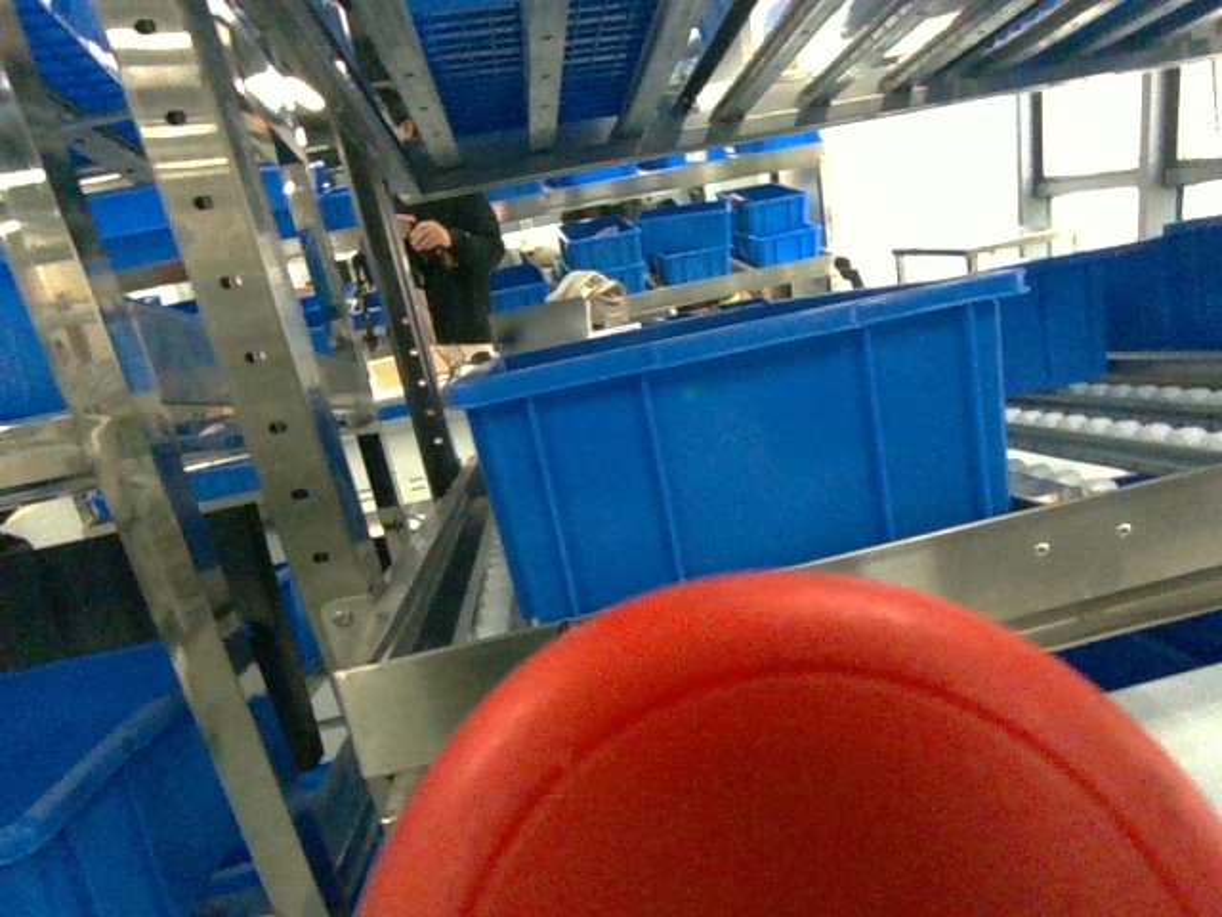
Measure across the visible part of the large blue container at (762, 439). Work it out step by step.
True span ≈ 33.3 cm
Edge pixels: (491, 499), (1002, 387)
Span in the image = √((1002 - 491)² + (499 - 387)²) = 523 px
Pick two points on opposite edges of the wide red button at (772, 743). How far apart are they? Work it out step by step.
True span ≈ 13.0 cm
Edge pixels: (447, 743), (1156, 743)
Span in the image = 1156 - 447 = 709 px
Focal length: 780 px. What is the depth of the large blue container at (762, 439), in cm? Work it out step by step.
Depth = focal length × true span / span in the image = 780 × 33.3 / 523 = 49.7 cm
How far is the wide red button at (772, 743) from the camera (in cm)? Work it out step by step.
Depth = focal length × true span / span in the image = 780 × 13.0 / 709 = 14.3 cm
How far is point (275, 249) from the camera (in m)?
0.54
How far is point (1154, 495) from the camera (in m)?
0.51
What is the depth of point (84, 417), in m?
0.49
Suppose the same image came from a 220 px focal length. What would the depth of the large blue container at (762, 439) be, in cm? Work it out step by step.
Depth = focal length × true span / span in the image = 220 × 33.3 / 523 = 14.0 cm
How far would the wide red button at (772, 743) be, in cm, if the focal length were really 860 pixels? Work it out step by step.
Depth = focal length × true span / span in the image = 860 × 13.0 / 709 = 15.8 cm
